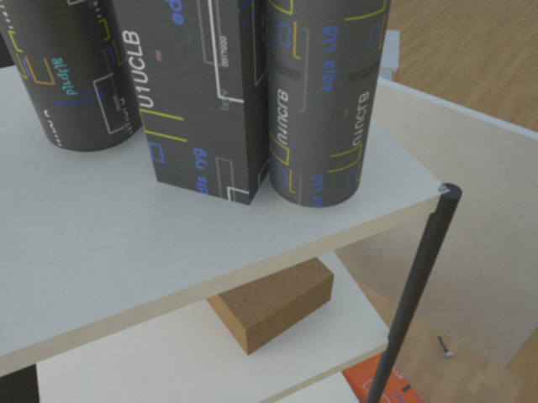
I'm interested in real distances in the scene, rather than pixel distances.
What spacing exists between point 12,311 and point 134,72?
0.127 meters

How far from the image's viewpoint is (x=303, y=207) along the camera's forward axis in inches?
10.29

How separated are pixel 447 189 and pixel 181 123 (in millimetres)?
156

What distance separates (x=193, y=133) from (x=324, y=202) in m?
0.079

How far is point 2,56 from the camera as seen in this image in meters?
0.787

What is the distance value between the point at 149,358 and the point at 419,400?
0.426 meters

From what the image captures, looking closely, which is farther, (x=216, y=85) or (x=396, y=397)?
(x=396, y=397)

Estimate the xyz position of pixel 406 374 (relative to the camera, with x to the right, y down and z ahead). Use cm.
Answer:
(22.0, 27.7, 74.3)

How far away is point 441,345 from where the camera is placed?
0.771 m

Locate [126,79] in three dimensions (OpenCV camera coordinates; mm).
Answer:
(-87, -75, 283)

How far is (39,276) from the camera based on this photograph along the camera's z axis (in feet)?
0.754

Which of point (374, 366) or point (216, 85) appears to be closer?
point (216, 85)

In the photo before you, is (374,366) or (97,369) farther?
(374,366)

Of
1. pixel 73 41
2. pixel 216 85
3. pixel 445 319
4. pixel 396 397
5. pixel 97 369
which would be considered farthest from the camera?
pixel 445 319

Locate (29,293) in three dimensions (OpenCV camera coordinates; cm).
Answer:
(-11.5, 4.4, 22.3)

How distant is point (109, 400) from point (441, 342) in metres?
0.588

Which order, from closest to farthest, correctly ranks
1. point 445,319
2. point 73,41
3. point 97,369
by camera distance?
point 73,41 → point 97,369 → point 445,319

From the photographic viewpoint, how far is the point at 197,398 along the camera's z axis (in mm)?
359

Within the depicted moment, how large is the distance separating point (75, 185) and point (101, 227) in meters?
0.042

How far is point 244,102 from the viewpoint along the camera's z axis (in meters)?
0.215

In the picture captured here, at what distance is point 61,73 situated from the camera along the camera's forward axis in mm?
255

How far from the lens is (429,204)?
27.0 cm

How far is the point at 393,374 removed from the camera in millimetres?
668
